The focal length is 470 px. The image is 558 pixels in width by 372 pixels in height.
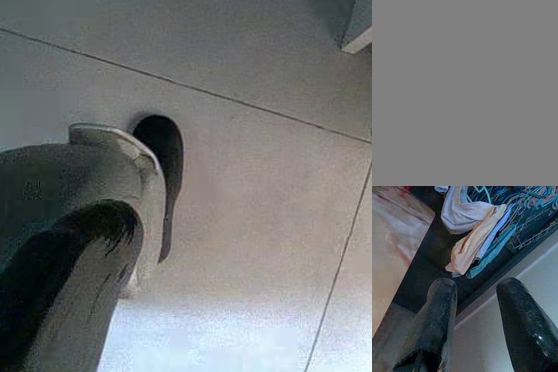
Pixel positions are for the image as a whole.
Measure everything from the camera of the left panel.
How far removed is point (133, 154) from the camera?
26.1cm

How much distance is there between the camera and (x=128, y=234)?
0.342 feet

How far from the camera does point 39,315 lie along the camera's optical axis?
0.065m

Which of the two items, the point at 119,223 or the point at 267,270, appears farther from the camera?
the point at 267,270

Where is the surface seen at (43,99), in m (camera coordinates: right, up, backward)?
(-0.174, 0.108, -0.599)

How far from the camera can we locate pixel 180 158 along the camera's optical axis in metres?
0.591

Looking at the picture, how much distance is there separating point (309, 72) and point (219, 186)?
187 millimetres

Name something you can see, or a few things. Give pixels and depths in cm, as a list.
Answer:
- tiled floor (254, 183): 60.3 cm

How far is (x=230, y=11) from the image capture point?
56.8 centimetres

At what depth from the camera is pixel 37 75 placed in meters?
0.595

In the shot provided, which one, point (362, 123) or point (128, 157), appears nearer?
point (128, 157)

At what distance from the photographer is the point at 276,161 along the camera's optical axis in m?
0.597

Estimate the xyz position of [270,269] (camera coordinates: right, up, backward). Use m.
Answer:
(0.115, -0.113, -0.622)

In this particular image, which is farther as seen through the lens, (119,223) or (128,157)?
(128,157)

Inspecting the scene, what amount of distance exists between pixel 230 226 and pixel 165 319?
0.157 metres

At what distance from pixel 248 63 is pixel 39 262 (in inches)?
21.26

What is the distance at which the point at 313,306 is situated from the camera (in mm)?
626

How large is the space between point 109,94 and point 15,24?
0.453ft
